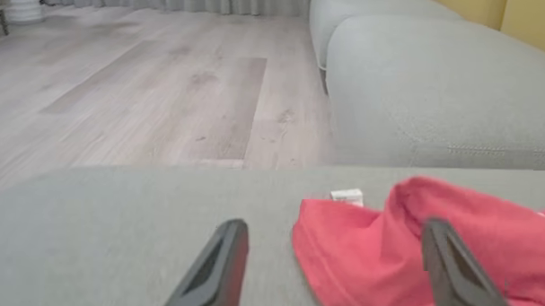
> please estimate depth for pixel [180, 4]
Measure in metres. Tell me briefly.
Around 3.76 metres.
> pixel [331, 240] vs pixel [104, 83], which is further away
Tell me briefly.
Pixel [104, 83].
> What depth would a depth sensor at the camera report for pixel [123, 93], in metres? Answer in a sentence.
Its depth is about 1.83 metres.
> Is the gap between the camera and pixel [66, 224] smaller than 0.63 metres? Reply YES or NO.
YES
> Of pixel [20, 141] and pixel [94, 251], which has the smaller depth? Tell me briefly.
Going with pixel [94, 251].
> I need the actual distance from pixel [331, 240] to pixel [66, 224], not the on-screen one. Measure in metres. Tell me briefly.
Best guess: 0.21 metres.
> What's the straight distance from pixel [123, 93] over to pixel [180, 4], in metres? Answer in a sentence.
That's roughly 2.16 metres.
